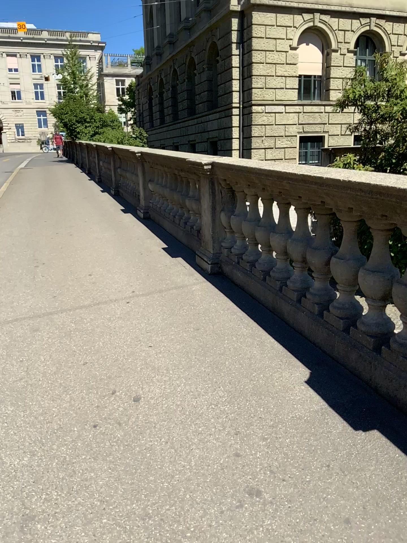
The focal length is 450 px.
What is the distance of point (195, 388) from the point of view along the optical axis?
7.98 ft

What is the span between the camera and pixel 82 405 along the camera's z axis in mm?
2330

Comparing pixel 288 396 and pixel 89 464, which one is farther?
pixel 288 396

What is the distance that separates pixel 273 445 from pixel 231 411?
31 cm

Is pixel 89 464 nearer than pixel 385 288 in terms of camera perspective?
Yes

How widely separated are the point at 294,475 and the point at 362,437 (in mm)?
393

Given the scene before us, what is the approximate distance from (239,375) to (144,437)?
2.27 feet

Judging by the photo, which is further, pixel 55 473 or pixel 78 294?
pixel 78 294

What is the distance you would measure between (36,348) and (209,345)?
3.80ft

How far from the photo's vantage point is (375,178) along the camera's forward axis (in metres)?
2.09

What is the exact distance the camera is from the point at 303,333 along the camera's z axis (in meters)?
2.92

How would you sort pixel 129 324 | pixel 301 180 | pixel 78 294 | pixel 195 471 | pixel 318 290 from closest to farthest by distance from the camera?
pixel 195 471 < pixel 301 180 < pixel 318 290 < pixel 129 324 < pixel 78 294

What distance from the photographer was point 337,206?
2.44 metres

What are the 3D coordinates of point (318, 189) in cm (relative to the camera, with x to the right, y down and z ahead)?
(62, -45, 248)

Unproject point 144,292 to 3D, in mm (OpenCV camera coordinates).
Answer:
(-524, 198, 3930)

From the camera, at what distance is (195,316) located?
11.1 feet

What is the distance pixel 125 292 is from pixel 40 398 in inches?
63.9

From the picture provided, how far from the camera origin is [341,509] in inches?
64.1

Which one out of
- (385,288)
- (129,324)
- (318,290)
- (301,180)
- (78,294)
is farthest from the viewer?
(78,294)

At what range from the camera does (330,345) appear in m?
2.59

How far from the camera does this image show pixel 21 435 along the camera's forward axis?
7.00ft

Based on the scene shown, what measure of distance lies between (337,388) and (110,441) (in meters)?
1.17

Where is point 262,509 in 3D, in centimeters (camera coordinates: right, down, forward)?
(21, 87, 164)
